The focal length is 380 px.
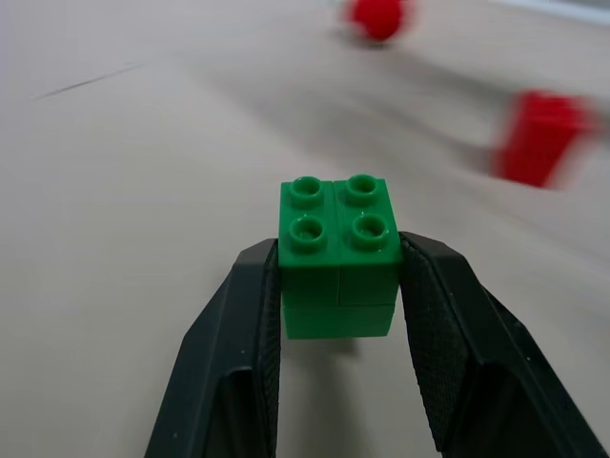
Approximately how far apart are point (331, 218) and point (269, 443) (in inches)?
2.17

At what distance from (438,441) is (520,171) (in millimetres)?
162

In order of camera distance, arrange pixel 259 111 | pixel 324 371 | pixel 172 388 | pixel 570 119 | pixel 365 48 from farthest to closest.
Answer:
pixel 365 48, pixel 259 111, pixel 570 119, pixel 324 371, pixel 172 388

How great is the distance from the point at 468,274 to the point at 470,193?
0.433 ft

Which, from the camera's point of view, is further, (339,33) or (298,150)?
(339,33)

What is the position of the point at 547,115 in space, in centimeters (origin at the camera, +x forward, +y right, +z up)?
(17.6, 11.5, 5.3)

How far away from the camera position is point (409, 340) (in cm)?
9.0

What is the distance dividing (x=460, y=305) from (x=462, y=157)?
0.167 meters

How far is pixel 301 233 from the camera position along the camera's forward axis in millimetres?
96

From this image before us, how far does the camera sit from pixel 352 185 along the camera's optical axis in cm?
10.5

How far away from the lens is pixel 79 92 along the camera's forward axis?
0.242 metres

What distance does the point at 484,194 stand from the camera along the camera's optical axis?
19.0 cm

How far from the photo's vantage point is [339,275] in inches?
3.66

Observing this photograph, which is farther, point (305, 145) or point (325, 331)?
point (305, 145)

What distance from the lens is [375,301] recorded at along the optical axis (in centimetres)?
10.2

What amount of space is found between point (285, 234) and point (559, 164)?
6.37 inches

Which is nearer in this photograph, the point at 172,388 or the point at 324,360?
the point at 172,388

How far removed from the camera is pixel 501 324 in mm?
63

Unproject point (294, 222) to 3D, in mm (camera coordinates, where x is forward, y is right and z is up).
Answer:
(93, -2, 1)

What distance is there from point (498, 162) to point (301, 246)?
0.158 m

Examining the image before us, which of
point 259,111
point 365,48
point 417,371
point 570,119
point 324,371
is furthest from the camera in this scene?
point 365,48

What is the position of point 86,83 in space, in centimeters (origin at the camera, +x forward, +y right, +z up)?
(25.0, -14.7, 9.7)

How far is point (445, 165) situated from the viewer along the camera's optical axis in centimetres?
20.5
